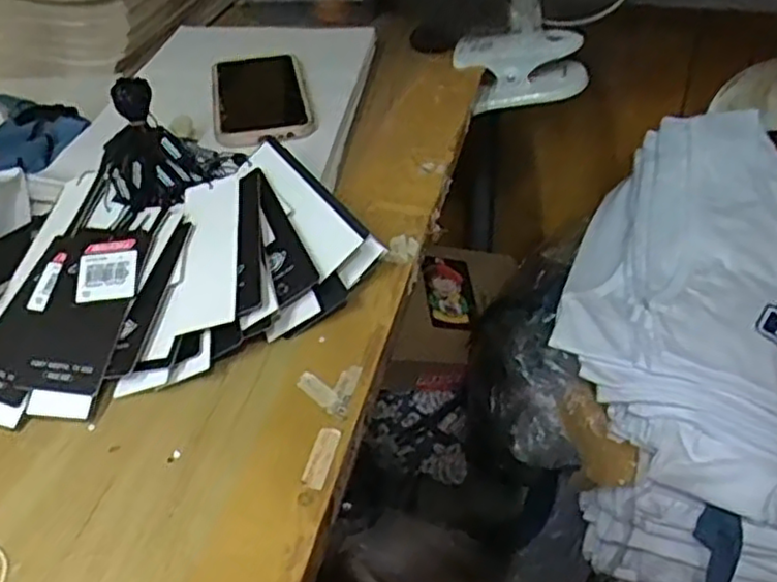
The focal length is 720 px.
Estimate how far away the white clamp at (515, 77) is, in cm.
75.2
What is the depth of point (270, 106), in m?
0.635
